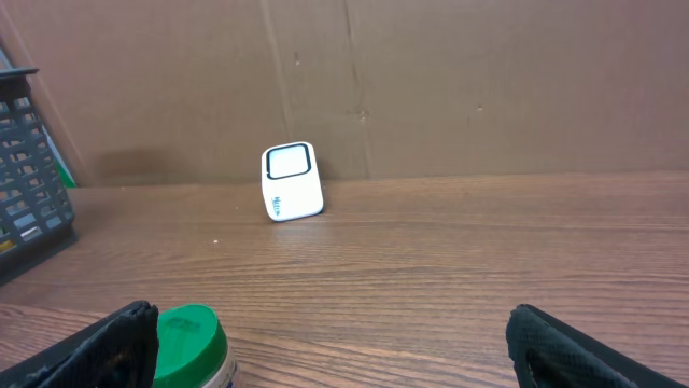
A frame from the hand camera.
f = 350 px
the green-lidded jar at (197,364) approach depth from the jaw tips (centimetres): 8
horizontal and vertical gripper correction for the green-lidded jar at (197,364) (centimetres; use signs: + is right and down): [-9, +12]
